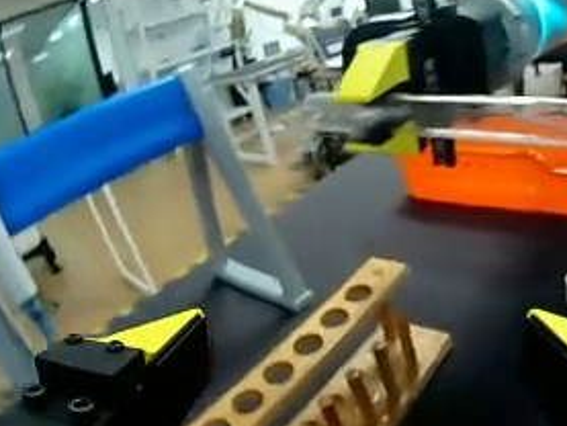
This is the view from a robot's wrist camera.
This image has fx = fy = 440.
**Question:** Is it the case that point (129, 117) lies farther from the camera than point (275, 306)?
**Answer:** Nope.

**Question:** Is point (496, 191) less than 400 millimeters away from where the picture was taken?
**Answer:** Nope.

**Question:** In the actual world, point (207, 54) is how far from point (129, 117)? Roughly is fine.
**Answer:** 4776 millimeters.

**Question:** How far does the camera sit from point (19, 68)? Roughly is fine.
**Answer:** 4730 millimeters.

**Question:** At what distance from the camera does point (469, 332) appear? Roughly is fine.
**Answer:** 357 millimeters.

**Question:** What's the depth of point (207, 54) in this frame? Roughly is fine.
**Answer:** 4769 millimeters.

